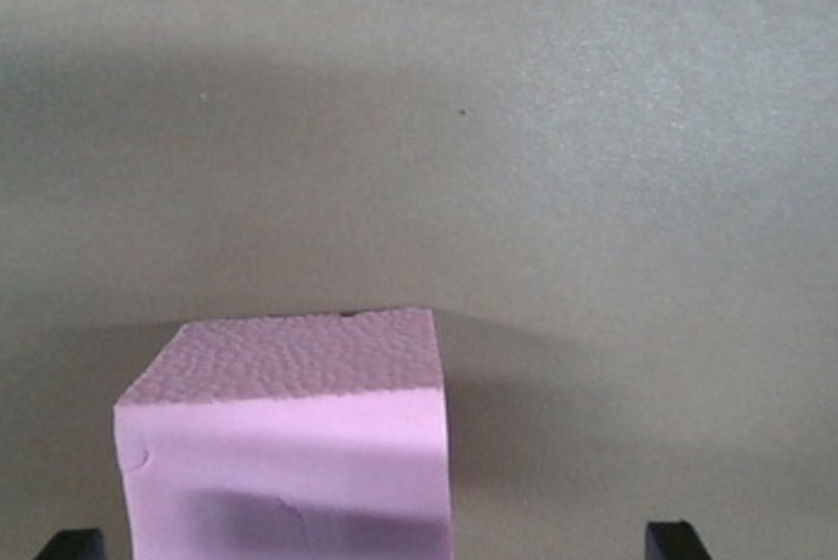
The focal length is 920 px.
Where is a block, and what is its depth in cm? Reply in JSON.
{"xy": [279, 443], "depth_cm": 15.5}
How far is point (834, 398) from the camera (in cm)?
23.0
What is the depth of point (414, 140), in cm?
21.9
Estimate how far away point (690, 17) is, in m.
0.22
